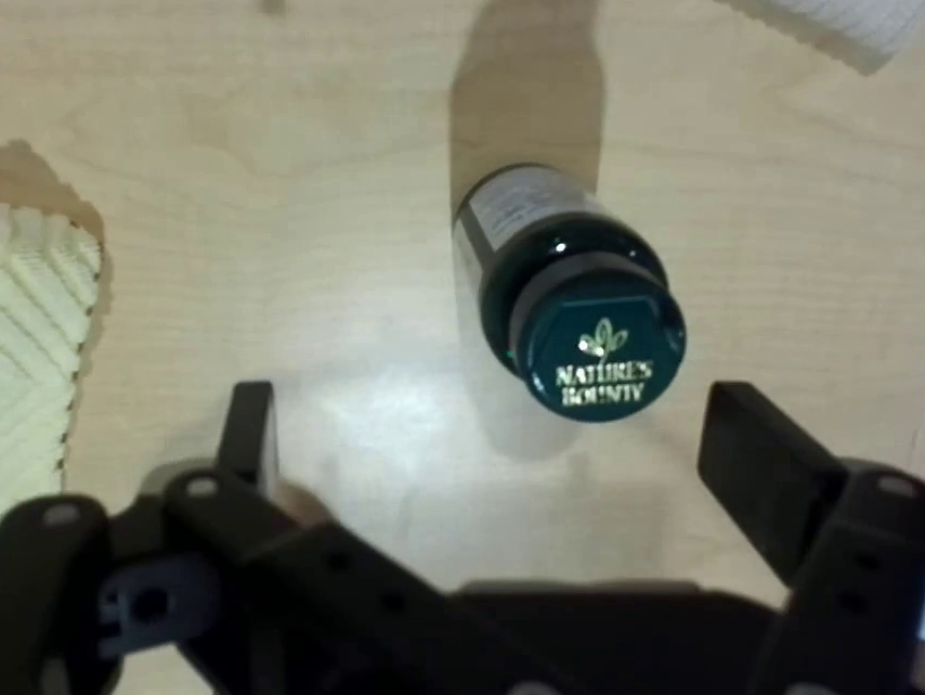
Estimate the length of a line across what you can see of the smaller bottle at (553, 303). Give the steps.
Actual size ≈ 4.6 cm
Edge pixels: (496, 357), (631, 230)
Size in the image = sqrt((631 - 496)^2 + (357 - 230)^2) = 185 px
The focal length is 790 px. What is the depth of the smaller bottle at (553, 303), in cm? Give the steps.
Depth = focal length * actual size / size in the image = 790 * 4.6 / 185 = 19.6 cm
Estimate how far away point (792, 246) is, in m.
0.287
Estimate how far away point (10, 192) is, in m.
0.286
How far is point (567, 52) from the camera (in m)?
0.263
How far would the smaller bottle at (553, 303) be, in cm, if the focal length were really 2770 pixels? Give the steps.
Depth = focal length * actual size / size in the image = 2770 * 4.6 / 185 = 68.9 cm
